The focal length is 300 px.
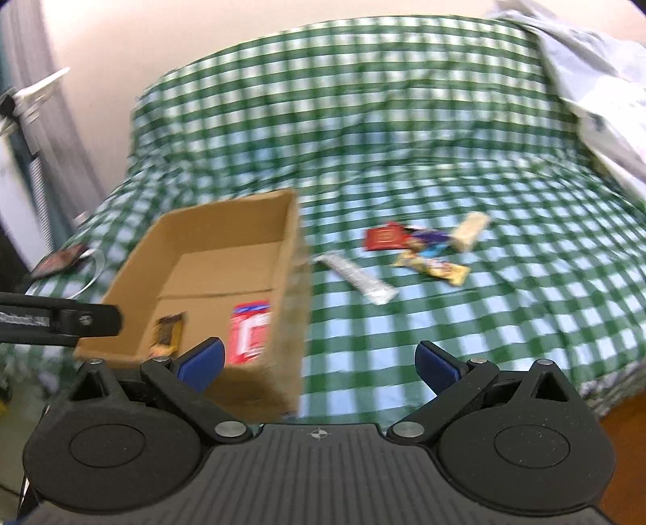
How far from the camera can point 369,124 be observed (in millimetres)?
694

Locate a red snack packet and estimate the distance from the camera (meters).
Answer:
[250, 335], 0.396 meters

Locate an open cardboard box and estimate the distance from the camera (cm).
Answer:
[291,259], 37.9 cm

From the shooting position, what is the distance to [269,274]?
1.661 feet

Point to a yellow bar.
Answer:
(434,267)

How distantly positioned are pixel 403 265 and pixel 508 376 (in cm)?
43.1

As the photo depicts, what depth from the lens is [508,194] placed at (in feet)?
1.941

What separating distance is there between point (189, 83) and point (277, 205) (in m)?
0.499

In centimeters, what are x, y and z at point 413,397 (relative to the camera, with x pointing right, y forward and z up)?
(11.0, 32.0, -14.9)

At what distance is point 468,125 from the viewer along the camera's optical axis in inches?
26.21

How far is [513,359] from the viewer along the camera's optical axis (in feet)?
1.038

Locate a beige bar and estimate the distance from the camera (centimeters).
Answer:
(468, 232), 49.2 centimeters

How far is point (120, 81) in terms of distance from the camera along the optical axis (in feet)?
2.376

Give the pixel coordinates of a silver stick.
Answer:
(357, 277)

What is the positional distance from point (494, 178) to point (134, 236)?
86.2 cm

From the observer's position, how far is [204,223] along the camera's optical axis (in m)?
0.554

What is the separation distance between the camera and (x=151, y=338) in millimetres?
430

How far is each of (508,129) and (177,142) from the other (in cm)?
92.4

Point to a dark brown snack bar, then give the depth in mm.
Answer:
[168, 333], 410 mm

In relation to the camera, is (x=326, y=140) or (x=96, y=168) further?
(x=96, y=168)

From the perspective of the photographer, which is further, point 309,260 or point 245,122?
point 245,122

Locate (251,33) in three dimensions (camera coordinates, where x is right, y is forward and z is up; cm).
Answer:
(-19.7, 65.8, 68.3)

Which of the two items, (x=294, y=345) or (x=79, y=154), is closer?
(x=294, y=345)
